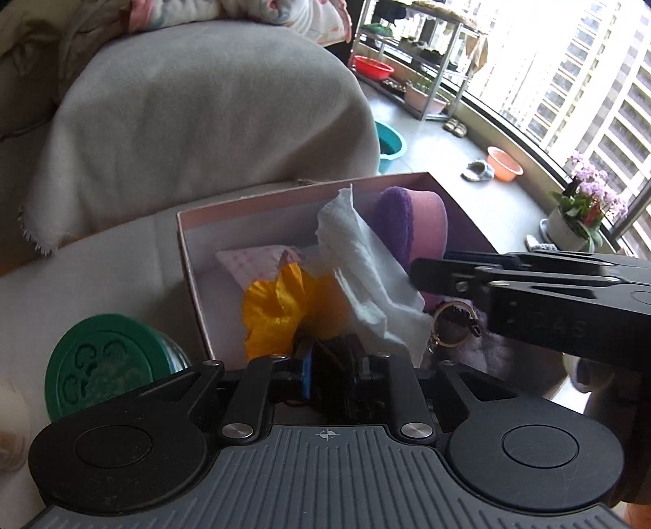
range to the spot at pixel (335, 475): 4.8 cm
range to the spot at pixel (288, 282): 14.1 cm
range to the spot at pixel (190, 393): 7.2 cm
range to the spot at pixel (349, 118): 22.0 cm
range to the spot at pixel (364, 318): 12.6 cm
